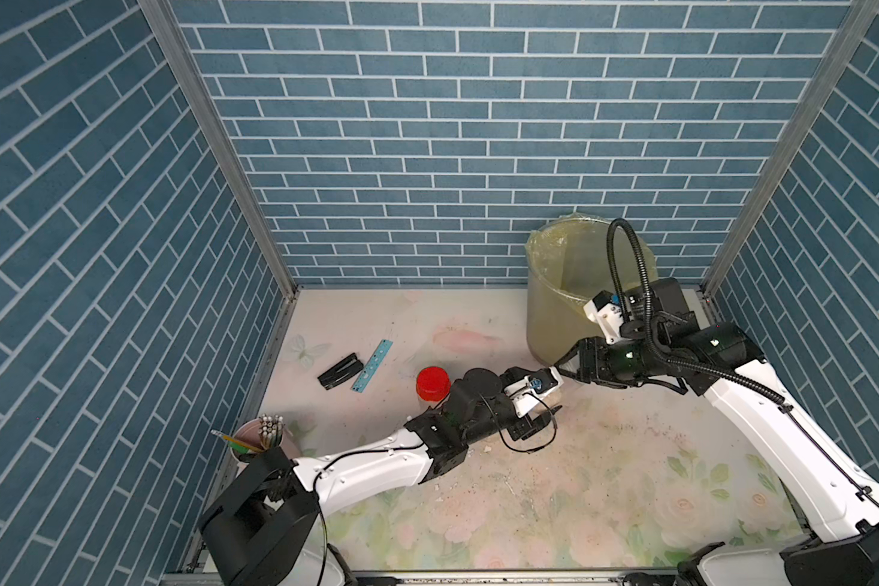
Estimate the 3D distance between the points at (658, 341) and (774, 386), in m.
0.13
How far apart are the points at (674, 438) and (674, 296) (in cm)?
51.1
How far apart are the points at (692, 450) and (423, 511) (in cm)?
57.5
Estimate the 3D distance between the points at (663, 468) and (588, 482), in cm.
16.5
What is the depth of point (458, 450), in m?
0.63
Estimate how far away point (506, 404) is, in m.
0.62
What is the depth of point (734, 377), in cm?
46.3
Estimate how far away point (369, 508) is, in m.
0.86
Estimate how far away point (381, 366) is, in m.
1.07
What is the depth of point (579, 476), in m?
0.90
